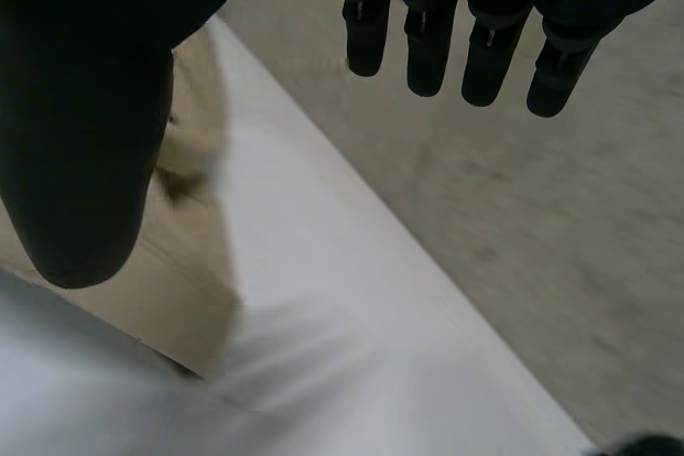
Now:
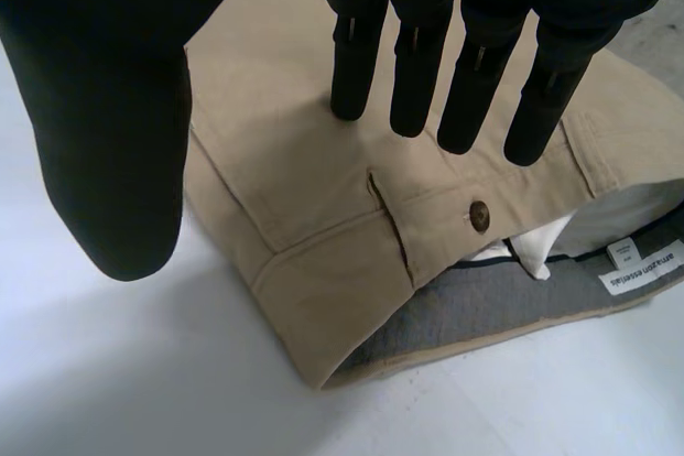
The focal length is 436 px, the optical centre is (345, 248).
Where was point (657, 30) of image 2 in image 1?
[488, 176]
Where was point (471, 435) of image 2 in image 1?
out of view
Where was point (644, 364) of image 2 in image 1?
out of view
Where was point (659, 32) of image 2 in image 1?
[490, 178]
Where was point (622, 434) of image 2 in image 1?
out of view
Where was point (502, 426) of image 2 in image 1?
out of view
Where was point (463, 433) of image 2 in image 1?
out of view
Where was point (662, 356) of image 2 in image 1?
out of view
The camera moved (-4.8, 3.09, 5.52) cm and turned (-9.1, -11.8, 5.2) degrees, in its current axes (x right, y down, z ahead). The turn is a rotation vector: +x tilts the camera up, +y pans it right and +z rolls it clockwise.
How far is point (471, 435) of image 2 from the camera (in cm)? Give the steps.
Same point in image 1: out of view, so can't triangulate
Depth by eye ≈ 17.1 cm
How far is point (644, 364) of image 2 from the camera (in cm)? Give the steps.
Same point in image 1: out of view, so can't triangulate
Depth by eye ≈ 27.6 cm
